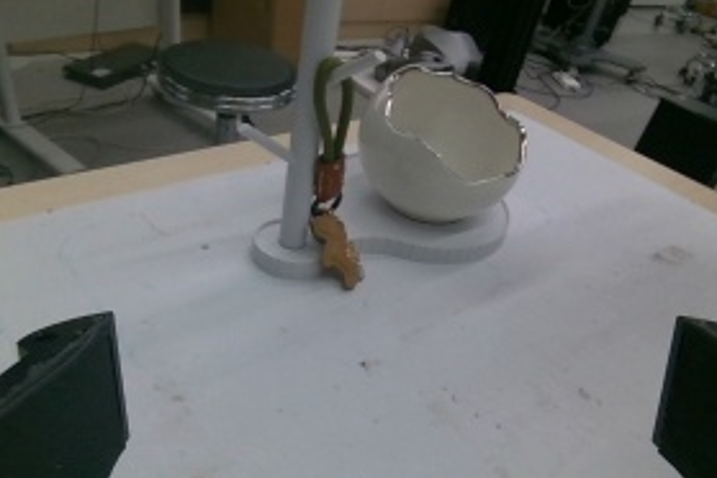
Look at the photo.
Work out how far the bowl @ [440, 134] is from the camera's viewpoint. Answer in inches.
19.2 inches

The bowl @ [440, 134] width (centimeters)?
12.7 centimeters

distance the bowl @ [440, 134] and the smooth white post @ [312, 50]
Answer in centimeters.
19.6 centimeters

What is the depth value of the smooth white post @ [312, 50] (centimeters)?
32.4 centimeters

